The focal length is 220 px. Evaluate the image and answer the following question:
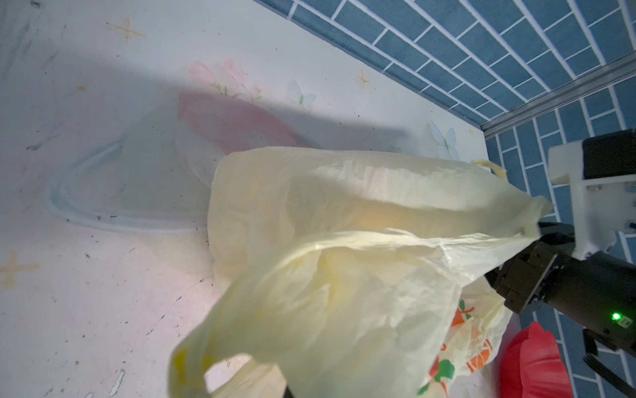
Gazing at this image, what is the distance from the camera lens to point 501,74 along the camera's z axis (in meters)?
0.51

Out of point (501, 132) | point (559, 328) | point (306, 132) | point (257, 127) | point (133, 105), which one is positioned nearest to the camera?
point (133, 105)

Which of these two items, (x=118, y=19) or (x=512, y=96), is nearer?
(x=118, y=19)

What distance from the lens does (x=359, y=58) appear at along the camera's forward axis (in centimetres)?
40.3

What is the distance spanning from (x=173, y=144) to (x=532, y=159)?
798mm

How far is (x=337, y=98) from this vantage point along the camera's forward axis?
1.169 ft

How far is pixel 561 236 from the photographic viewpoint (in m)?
0.18

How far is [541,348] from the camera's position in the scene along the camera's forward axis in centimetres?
46.8

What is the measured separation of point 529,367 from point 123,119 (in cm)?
77.1

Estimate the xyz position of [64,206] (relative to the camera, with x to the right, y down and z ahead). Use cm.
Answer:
(-19.5, -0.7, 17.7)

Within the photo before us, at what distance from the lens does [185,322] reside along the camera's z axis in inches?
8.02

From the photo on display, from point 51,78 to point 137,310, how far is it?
0.19 meters

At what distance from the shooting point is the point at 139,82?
0.22 meters

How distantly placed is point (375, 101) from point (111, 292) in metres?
0.44

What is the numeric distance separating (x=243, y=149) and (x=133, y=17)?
15.6cm

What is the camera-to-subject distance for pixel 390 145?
40.6 cm

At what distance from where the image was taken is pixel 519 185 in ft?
1.96

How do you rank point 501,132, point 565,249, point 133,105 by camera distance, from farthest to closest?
point 501,132 > point 133,105 > point 565,249

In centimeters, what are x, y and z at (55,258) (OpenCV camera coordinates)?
(-19.4, 3.0, 16.9)

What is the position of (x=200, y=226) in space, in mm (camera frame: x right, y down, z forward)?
(-109, 10, 223)

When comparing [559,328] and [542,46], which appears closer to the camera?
[542,46]

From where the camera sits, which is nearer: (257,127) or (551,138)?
(257,127)

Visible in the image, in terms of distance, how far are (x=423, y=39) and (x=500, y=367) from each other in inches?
24.81
